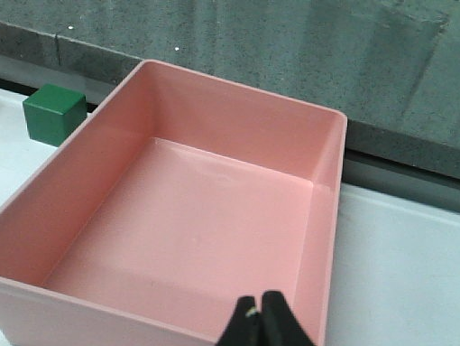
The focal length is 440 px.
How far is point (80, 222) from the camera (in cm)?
42.6
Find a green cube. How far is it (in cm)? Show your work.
Position in the image: (54, 110)
Endpoints: (45, 141), (61, 87)
Size in the image = sqrt((61 - 45)^2 + (141 - 87)^2) = 56 px
Real size ≈ 6.6 cm
Distance from the camera = focal length * real size / size in the image = 440 * 6.6 / 56 = 51.9 cm
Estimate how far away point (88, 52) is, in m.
0.519
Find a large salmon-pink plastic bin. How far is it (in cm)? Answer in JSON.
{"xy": [188, 199], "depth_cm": 49.3}
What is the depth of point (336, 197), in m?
0.396
